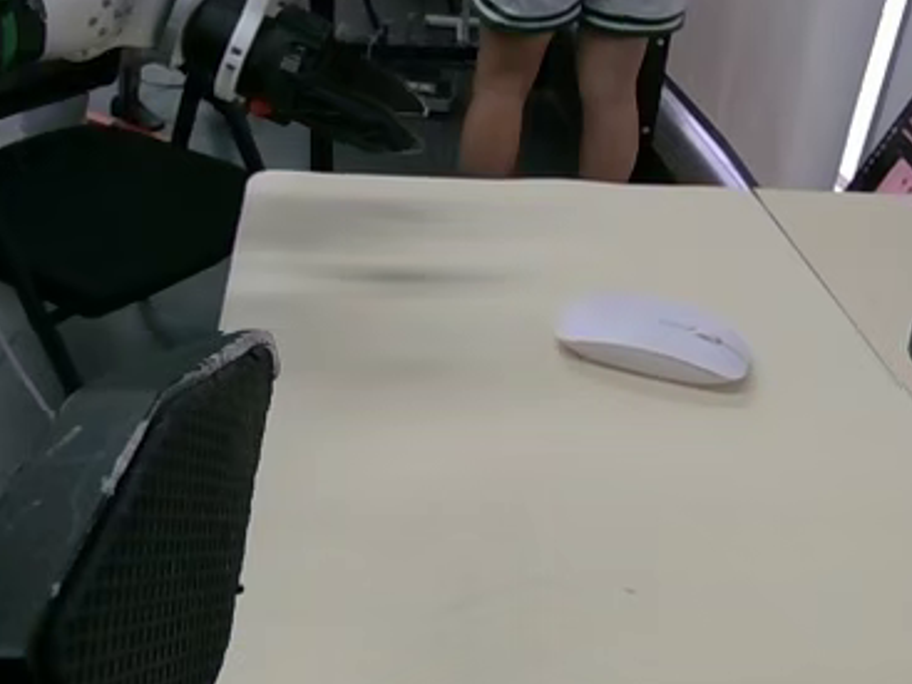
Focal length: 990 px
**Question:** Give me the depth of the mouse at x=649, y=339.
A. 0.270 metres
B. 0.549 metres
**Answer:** B. 0.549 metres

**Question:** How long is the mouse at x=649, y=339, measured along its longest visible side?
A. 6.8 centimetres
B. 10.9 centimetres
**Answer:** B. 10.9 centimetres

